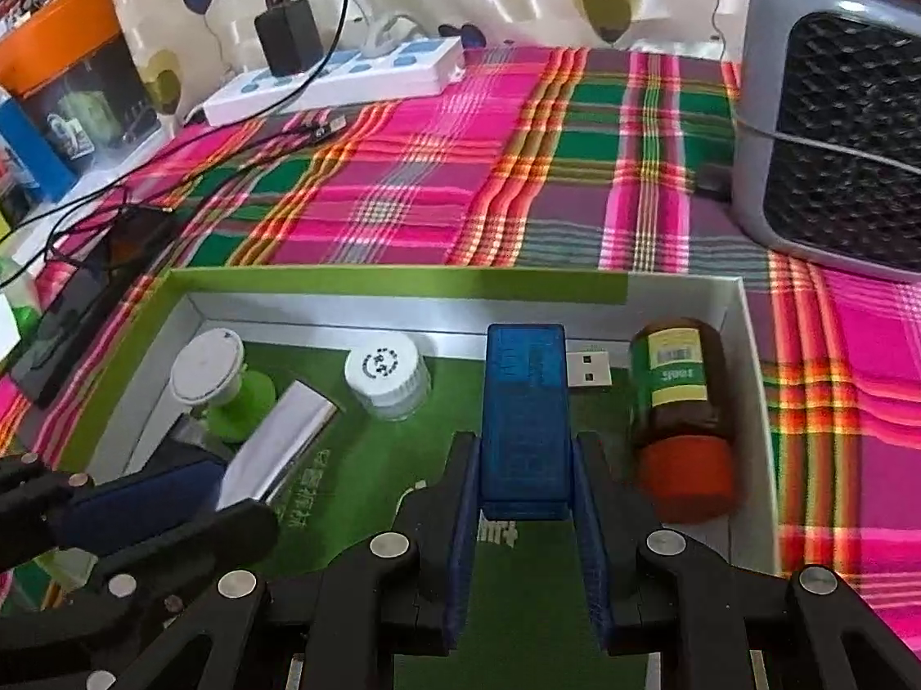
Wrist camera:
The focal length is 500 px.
The real width of the white cap near (384, 372) is roughly 2.6 centimetres.
The blue USB stick appears at a camera distance of 11.3 centimetres.
The white cap near (384, 372) and the grey heater near (875, 84) sit about 19.9 centimetres from each other.
The blue USB stick has a width of 2.1 centimetres.
